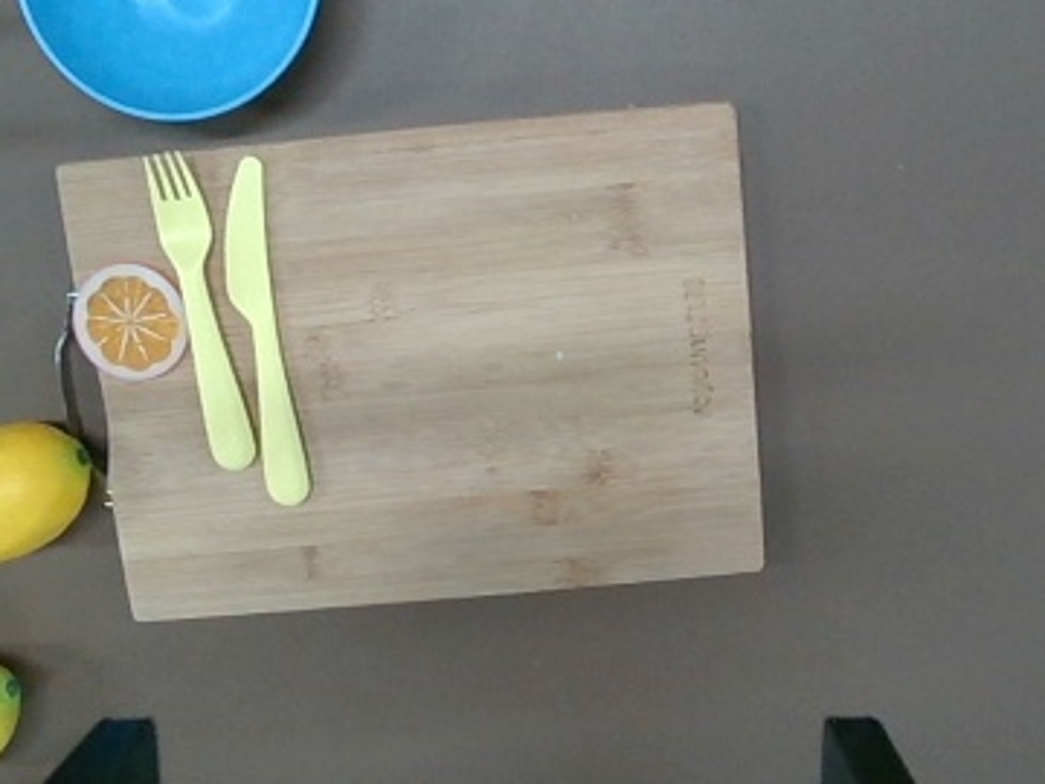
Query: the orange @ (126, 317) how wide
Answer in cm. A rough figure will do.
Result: ~6 centimetres
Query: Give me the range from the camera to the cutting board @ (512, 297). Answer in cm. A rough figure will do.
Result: ~55 centimetres
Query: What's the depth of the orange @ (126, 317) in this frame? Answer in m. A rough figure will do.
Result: ~0.55 metres
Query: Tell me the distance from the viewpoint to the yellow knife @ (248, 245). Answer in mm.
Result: ~549 millimetres
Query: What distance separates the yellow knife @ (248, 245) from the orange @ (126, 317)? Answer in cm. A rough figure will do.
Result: ~7 centimetres
